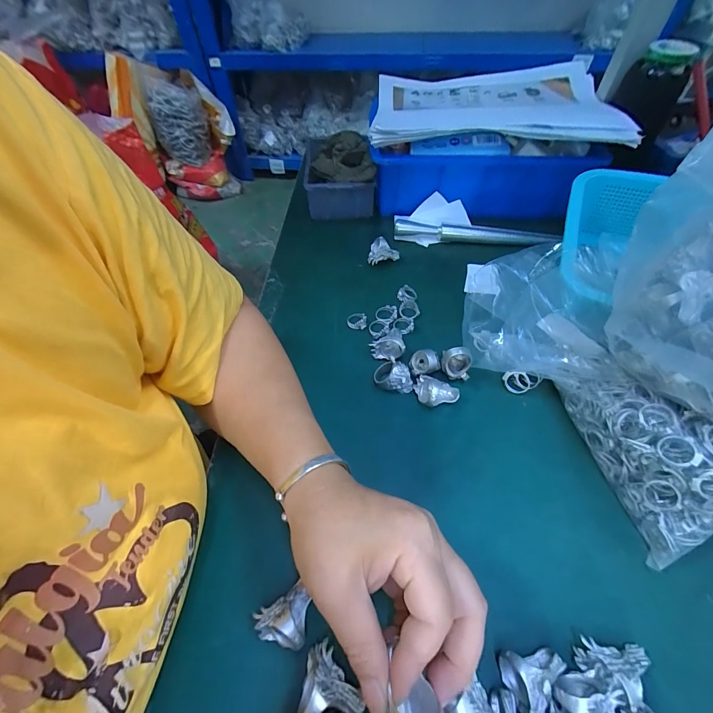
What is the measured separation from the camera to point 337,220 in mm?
502

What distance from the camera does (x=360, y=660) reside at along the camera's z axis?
0.161 metres

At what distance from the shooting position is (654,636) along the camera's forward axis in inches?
8.78

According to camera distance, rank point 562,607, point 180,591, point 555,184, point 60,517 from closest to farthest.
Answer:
point 60,517 < point 180,591 < point 562,607 < point 555,184

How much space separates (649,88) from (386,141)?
0.320 meters

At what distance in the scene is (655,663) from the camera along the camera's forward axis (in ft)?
0.708

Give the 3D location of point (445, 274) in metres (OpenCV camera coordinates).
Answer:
(0.109, -0.100, 0.424)

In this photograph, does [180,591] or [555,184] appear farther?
[555,184]

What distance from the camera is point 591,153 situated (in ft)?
1.390

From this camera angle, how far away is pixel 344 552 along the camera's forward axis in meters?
0.169

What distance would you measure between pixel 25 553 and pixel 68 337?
82 mm

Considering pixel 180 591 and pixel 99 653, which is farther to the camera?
pixel 180 591

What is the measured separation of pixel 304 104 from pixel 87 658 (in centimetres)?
274.5

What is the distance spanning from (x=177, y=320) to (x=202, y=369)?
0.049 m

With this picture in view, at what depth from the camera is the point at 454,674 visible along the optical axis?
16.2cm

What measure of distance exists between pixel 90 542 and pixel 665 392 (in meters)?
0.353

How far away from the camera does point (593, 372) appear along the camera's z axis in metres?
0.284

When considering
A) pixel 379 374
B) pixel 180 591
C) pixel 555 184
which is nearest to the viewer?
pixel 180 591

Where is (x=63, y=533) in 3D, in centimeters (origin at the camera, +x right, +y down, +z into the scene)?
(-11.7, 7.1, 13.8)

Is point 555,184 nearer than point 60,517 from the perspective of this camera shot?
No

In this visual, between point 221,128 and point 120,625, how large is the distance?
2.722 meters

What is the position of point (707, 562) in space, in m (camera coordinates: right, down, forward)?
(0.250, 0.146, 0.246)

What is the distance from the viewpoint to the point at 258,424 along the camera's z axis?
0.231 m
